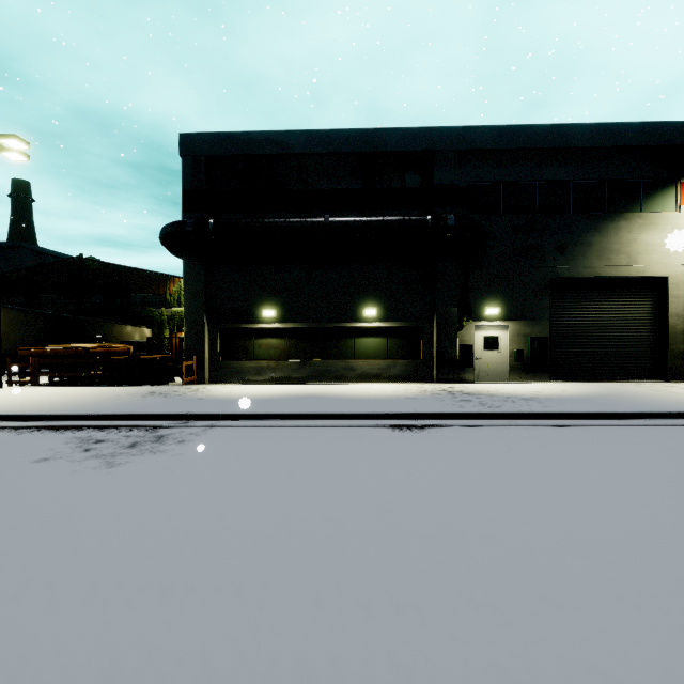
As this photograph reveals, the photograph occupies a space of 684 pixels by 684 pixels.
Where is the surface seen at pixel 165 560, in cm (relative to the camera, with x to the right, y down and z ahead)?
(-175, 216, 338)

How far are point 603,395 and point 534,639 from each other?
1082 centimetres

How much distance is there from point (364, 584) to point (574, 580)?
1.86m

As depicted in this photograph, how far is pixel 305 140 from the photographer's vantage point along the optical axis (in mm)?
14773

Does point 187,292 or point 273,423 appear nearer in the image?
point 273,423

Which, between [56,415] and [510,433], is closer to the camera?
[510,433]

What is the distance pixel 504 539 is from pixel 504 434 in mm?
4394

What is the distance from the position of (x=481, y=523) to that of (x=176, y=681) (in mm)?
3238

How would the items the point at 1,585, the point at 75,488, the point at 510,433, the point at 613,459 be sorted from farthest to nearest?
the point at 510,433
the point at 613,459
the point at 75,488
the point at 1,585

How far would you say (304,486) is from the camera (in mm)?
5027

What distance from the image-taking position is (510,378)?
49.1 feet

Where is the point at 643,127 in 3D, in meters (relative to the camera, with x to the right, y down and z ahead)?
(12.73, -9.04, 14.42)

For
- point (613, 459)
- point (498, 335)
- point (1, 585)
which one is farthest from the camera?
point (498, 335)

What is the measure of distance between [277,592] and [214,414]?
649cm

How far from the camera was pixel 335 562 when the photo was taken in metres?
3.32

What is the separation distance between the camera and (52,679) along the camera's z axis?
220 cm

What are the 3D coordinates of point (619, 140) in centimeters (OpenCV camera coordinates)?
(1172, -851, 1445)

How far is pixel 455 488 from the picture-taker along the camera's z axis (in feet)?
16.1

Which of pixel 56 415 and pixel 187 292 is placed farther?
pixel 187 292

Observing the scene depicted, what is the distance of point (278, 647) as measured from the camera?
7.93 ft

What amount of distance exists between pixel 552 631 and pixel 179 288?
35511 mm

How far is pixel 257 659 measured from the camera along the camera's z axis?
2.32 metres

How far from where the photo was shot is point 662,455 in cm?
618
